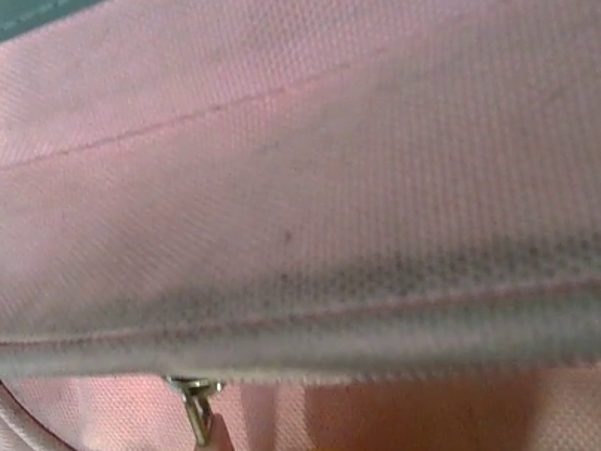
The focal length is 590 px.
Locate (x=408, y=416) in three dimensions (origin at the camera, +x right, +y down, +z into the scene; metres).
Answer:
(0.016, 0.028, 0.088)

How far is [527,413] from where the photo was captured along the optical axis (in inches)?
3.22

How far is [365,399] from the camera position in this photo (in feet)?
0.30

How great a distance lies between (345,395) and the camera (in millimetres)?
92

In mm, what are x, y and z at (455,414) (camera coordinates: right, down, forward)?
(22, 27, 85)

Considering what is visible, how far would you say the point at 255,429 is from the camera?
98 millimetres

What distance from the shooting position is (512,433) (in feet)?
0.27

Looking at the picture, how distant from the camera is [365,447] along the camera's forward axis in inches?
3.57

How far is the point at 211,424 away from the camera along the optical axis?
82 millimetres

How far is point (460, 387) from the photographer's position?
8.5 centimetres

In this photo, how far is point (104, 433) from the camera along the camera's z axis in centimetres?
11.0
